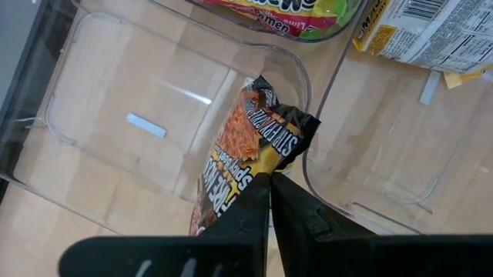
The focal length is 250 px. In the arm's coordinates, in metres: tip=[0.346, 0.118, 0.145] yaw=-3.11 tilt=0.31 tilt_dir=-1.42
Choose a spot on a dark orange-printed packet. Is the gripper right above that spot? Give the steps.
Dark orange-printed packet: at (245, 157)
Where the gripper would land: (264, 154)
Gap right in the picture ≈ -0.012 m
Gap up in the picture ≈ 0.010 m
Picture right, in the arm's axes = (cos(yaw), sin(yaw)) = (cos(-3.11), sin(-3.11)) = (-1.000, -0.032)
Picture up, in the arm's axes = (-sin(yaw), cos(yaw)) = (0.032, -1.000)
Move = gap right × picture right + gap up × picture up = -0.012 × (-1.000, -0.032) + 0.010 × (0.032, -1.000) = (0.012, -0.010) m
Target = tip + move = (0.346, 0.118) + (0.012, -0.010) = (0.358, 0.108) m
Length of the move = √(0.012² + (-0.010)²) = 0.016 m
Lined up (within 0.02 m)? 0.016 < 0.02, so yes
